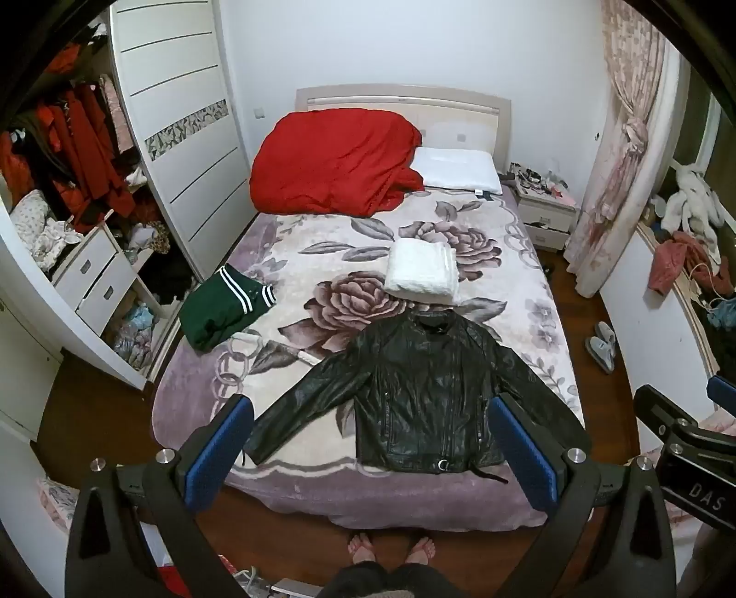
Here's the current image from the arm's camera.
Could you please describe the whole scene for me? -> This is a bedroom with a large bed covered by a floral blanket, on which a black leather jacket, a folded green garment, a white folded item, a white pillow and a red bundle of bedding are laid out. An open wardrobe full of clothes stands on the left, and a nightstand and a curtained window are on the right. Gripper jaws with blue pads are visible in the foreground, and a person's feet can be seen at the foot of the bed.
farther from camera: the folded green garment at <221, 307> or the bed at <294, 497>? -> the folded green garment
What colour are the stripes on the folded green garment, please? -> White
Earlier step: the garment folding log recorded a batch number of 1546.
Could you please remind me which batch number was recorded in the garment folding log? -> 1546
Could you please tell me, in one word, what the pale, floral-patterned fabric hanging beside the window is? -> Curtain
